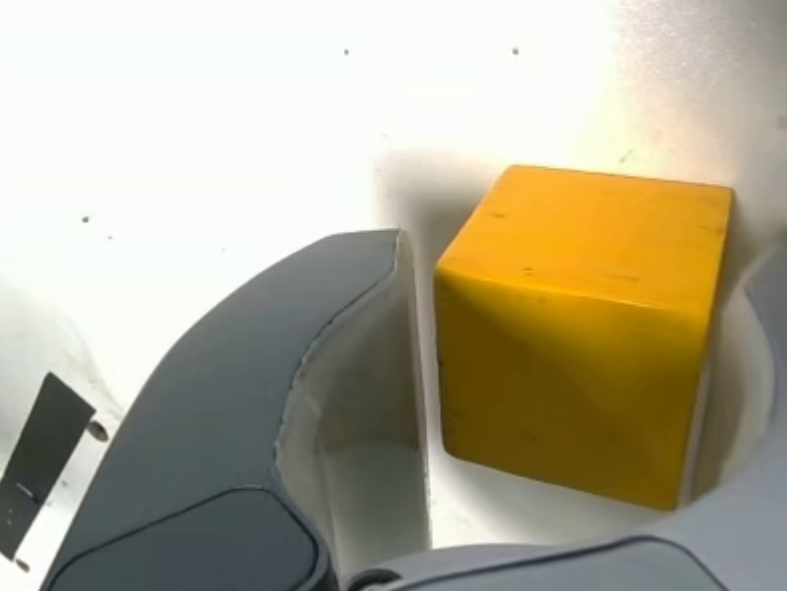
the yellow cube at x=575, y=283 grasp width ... 3.9 centimetres.
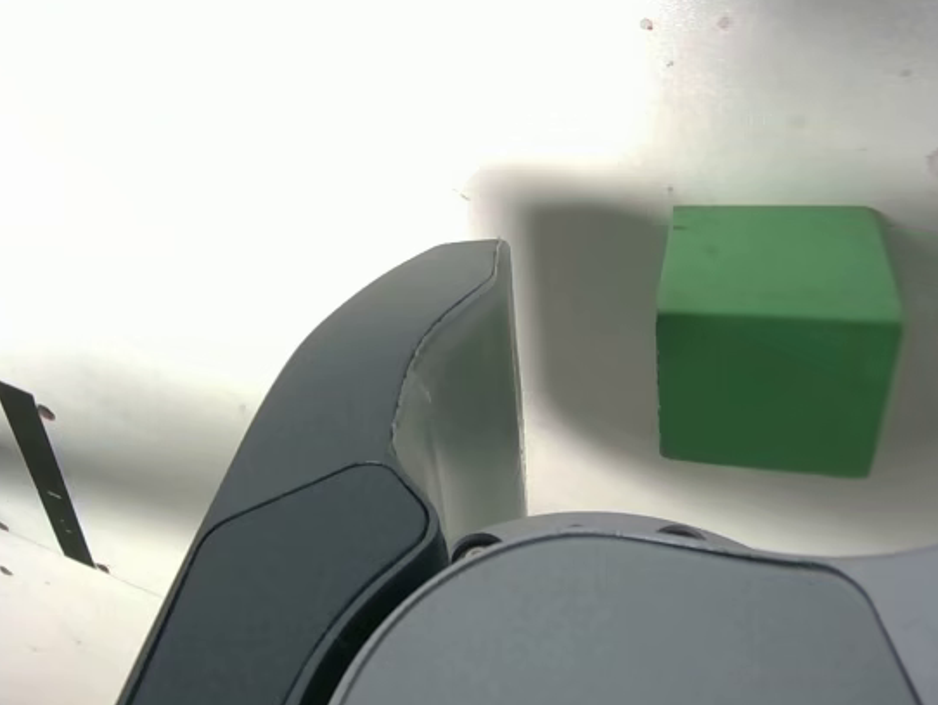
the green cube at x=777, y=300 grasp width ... 3.9 centimetres.
